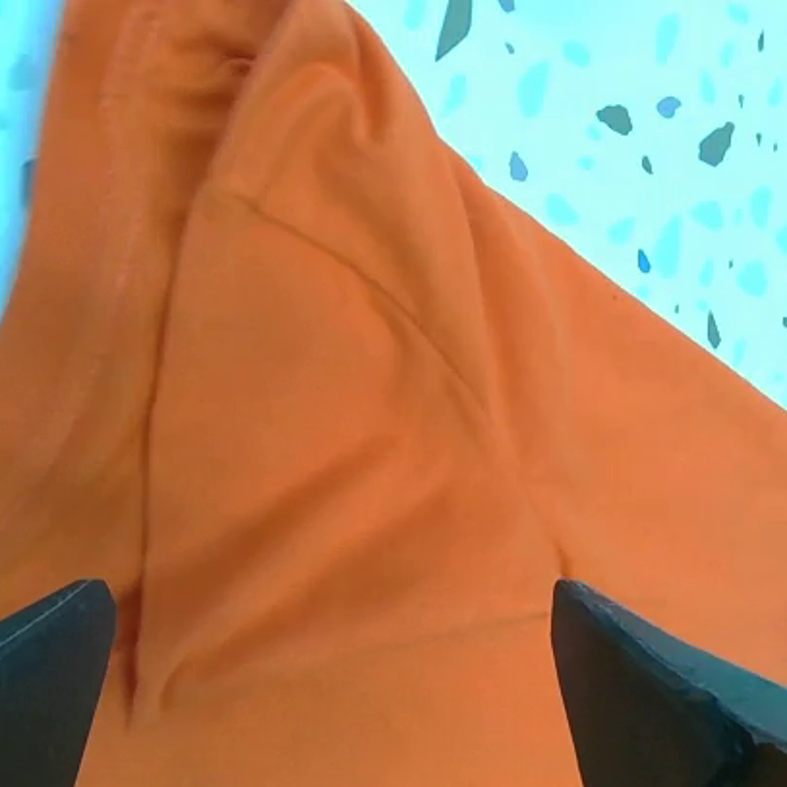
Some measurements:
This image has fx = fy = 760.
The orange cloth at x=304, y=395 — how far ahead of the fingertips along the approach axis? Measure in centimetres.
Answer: 10.4 centimetres.
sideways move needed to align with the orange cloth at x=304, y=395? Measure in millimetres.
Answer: 13 millimetres left.
